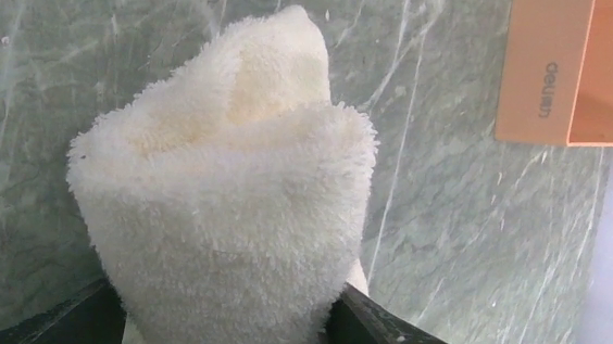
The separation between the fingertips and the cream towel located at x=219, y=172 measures 5.0 cm.
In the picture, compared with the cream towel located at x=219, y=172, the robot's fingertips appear lower.
